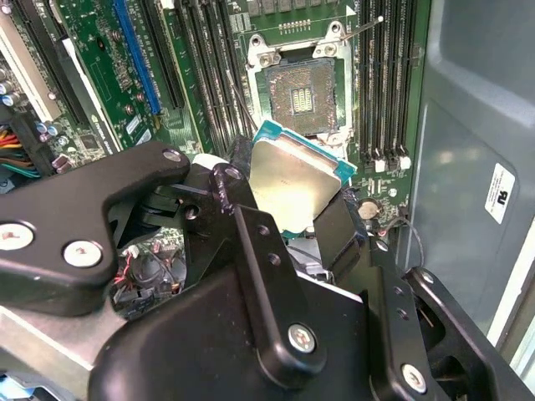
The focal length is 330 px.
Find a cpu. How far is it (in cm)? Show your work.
Location: (292, 171)
Endpoints: (251, 160), (327, 204)
Span in pixels = √((327 - 251)² + (204 - 160)²) = 88 px
Actual span ≈ 3.8 cm
Distance = focal length · actual span / span in pixels = 330 · 3.8 / 88 = 14.2 cm
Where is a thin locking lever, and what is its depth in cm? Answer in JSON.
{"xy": [362, 29], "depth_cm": 22.1}
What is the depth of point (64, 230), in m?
0.066
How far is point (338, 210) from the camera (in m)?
0.135
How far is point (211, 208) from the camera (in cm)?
10.7
